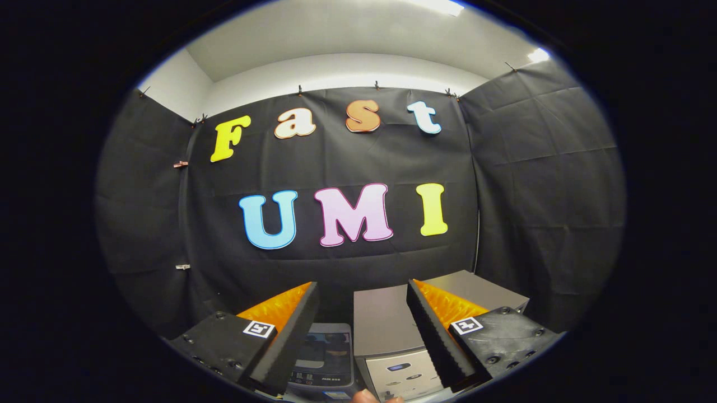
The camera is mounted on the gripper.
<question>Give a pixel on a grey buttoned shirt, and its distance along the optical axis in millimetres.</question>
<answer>I can't answer that: there isn't a grey buttoned shirt in the photo.</answer>
<question>Point to any black cloth booth wall, then give the depth in millimetres.</question>
<answer>(x=358, y=168), 536 millimeters</answer>
